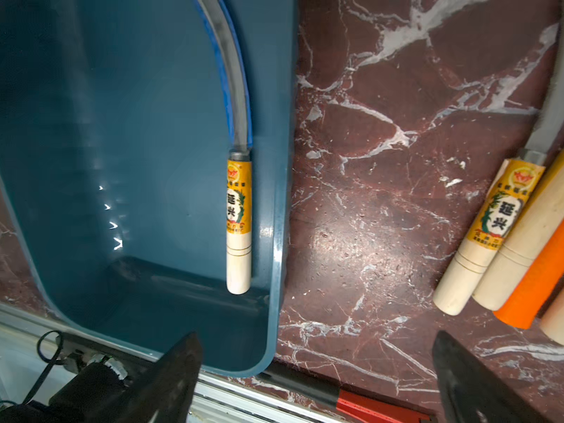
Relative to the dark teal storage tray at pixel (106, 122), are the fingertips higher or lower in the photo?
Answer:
lower
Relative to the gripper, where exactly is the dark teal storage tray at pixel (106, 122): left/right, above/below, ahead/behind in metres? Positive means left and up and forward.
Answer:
(0.214, 0.053, 0.185)
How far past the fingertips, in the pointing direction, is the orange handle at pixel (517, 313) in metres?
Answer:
0.078
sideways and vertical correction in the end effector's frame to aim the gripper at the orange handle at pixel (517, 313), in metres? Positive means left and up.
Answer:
(-0.166, -0.073)
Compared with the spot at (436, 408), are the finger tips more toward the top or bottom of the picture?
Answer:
top
